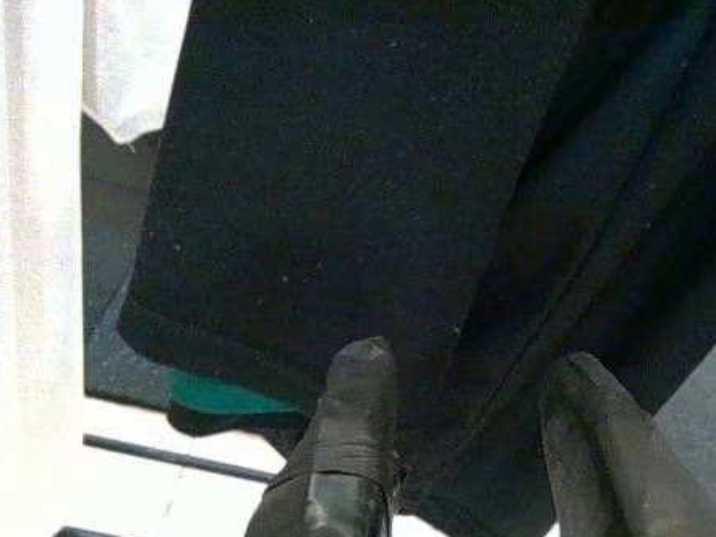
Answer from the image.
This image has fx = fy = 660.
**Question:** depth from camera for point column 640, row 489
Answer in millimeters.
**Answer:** That's 66 millimeters.

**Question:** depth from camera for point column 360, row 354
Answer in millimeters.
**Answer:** That's 96 millimeters.

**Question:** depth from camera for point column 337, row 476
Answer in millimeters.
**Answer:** That's 68 millimeters.

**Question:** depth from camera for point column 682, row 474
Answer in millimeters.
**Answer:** That's 69 millimeters.

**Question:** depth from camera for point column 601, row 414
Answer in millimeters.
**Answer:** That's 77 millimeters.

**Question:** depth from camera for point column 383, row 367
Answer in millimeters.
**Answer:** That's 92 millimeters.

